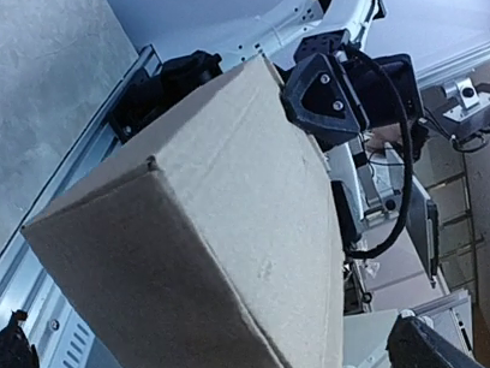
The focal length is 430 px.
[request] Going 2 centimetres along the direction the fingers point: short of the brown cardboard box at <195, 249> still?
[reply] No.
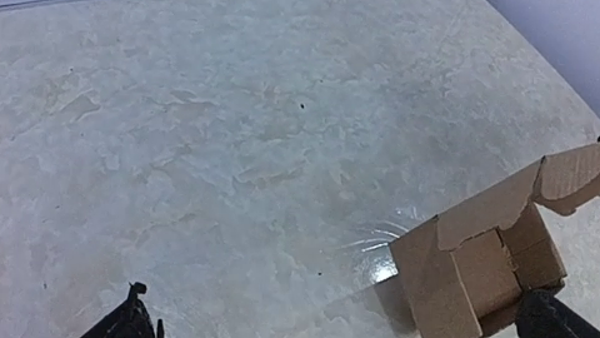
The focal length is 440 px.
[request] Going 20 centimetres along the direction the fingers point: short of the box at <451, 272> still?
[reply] No.
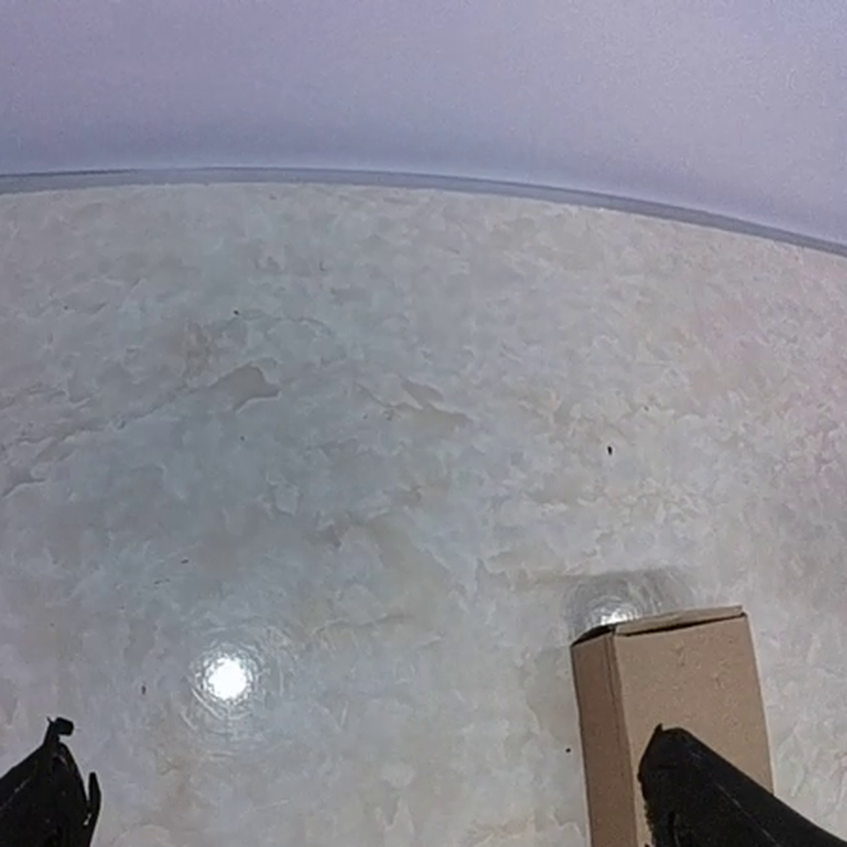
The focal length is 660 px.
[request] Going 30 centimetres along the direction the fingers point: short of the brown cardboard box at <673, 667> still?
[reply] No.
